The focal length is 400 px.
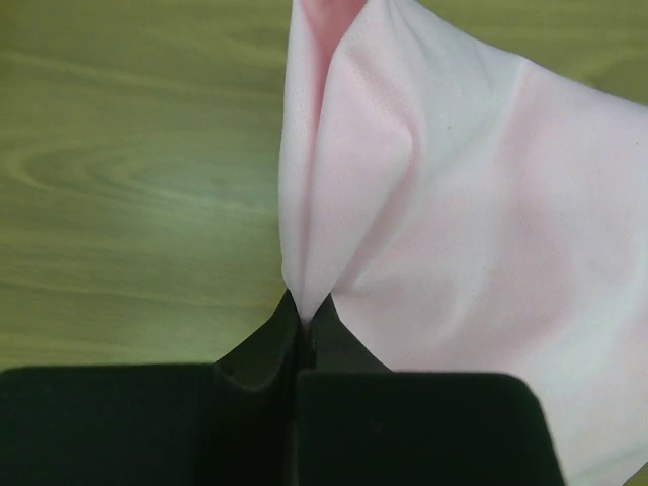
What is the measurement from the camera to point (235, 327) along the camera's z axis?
0.697 ft

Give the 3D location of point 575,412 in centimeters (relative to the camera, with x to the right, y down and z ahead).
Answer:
(12.4, 8.2, 19.6)

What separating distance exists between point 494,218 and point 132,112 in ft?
0.631

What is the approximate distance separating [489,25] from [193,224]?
186 mm

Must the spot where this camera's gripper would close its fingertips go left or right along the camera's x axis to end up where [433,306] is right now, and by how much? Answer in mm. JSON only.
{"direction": "right", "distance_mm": 59}

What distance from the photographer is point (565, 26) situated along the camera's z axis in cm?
20.5

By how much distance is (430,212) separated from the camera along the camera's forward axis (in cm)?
19.1

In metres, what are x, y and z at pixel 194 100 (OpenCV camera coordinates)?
(-0.068, -0.076, 0.205)

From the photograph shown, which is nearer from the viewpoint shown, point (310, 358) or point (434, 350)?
point (310, 358)

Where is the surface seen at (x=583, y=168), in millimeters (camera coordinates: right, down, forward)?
(128, -39, 195)

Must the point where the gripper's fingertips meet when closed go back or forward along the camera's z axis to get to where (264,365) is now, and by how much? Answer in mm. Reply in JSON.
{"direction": "back", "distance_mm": 70}

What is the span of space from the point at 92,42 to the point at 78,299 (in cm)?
13.4

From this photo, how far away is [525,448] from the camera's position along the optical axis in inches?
1.15

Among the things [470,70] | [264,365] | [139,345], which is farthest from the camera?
[139,345]

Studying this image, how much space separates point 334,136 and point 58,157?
0.148 meters

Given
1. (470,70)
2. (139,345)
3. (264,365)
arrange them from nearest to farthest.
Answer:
(264,365)
(470,70)
(139,345)

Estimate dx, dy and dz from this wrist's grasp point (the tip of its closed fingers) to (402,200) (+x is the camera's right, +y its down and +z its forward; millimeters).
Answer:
(42, -41, 38)

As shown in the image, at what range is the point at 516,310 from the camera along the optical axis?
0.637 feet

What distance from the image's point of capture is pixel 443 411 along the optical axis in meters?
0.031

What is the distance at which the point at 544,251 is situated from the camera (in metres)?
0.195

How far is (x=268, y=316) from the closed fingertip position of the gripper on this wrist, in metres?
0.070

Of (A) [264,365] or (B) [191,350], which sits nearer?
(A) [264,365]

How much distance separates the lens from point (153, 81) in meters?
0.204

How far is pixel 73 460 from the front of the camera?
0.029m

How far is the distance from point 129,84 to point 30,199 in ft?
0.263

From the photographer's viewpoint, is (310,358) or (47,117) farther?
(47,117)

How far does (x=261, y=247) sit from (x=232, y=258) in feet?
0.055
